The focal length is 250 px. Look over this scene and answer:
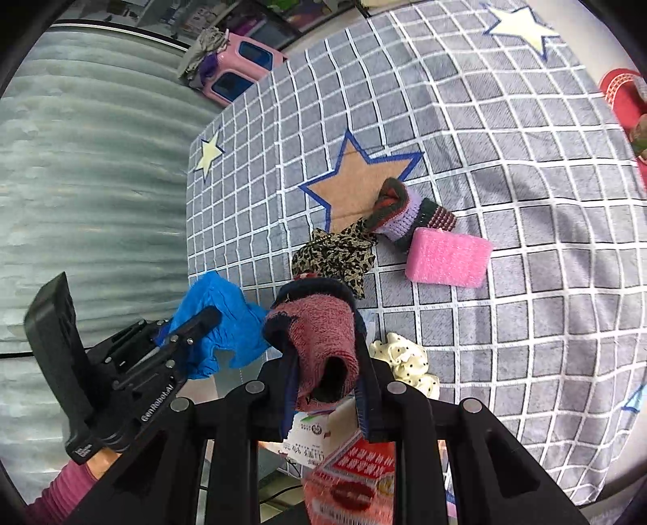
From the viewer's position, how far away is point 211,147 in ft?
1.47

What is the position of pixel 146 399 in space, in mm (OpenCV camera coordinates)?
(-113, 77, 112)

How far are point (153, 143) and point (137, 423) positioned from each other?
1095 millimetres

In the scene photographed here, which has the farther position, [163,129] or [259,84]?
[163,129]

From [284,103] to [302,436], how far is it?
0.47m

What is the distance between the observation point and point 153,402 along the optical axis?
11.3 centimetres

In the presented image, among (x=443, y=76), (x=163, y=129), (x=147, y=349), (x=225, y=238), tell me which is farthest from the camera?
(x=163, y=129)

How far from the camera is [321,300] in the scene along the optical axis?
0.393ft

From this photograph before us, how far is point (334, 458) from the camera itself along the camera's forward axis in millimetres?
154

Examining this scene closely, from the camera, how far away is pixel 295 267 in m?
0.30

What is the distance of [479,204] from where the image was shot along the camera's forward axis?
0.639 ft

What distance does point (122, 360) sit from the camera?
148 millimetres

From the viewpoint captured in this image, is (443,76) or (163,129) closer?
(443,76)

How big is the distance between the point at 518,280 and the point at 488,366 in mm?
86

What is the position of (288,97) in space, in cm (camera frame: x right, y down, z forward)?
(-5.9, -28.6, 32.2)

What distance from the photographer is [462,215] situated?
20.6 centimetres

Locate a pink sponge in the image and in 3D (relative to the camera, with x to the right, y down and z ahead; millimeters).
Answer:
(447, 258), at (95, -14, 180)

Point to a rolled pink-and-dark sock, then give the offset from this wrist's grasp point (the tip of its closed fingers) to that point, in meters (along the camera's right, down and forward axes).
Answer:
(319,327), offset (-0.004, -0.014, -0.022)

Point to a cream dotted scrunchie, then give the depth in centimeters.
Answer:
(406, 361), 21.0 centimeters

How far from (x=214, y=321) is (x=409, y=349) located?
16.7 centimetres
